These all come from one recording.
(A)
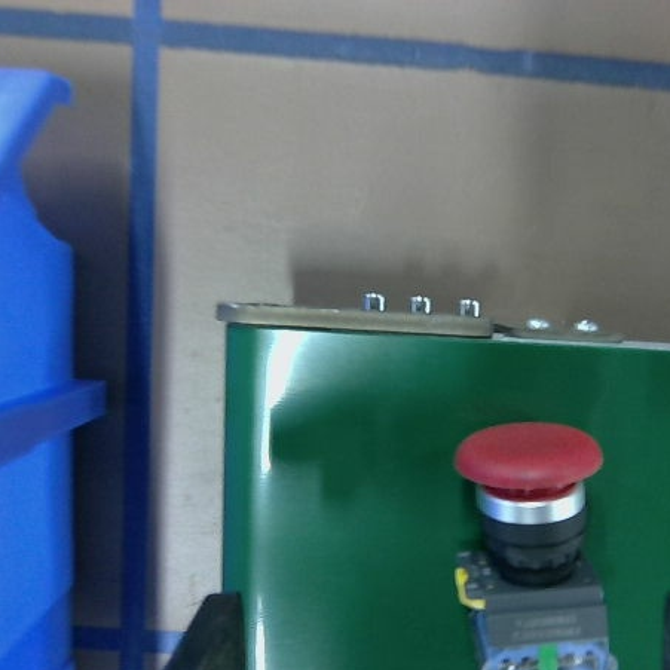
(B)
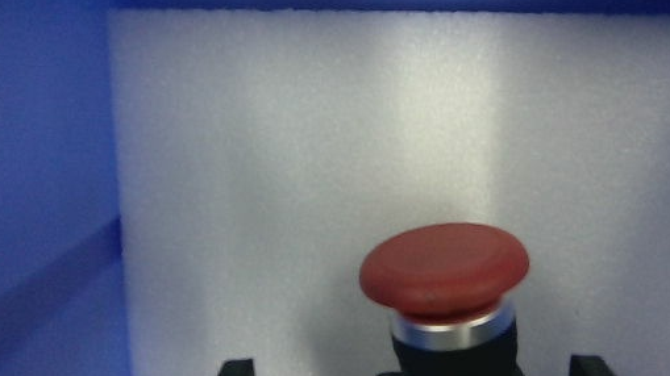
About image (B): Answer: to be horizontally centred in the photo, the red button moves left.
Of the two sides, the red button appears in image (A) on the right.
